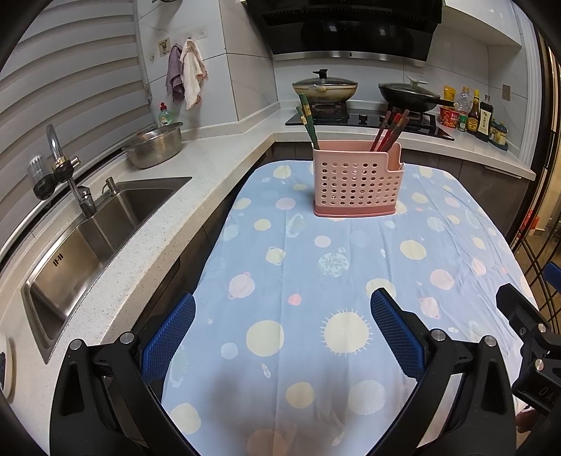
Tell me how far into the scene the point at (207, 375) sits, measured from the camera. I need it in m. 0.219 m
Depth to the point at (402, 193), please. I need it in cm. 48.1 cm
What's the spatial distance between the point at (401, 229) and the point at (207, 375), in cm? 42.2 cm
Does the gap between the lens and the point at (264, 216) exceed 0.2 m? yep
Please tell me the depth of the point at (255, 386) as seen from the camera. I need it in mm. 209 mm
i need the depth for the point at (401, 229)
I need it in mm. 387 mm
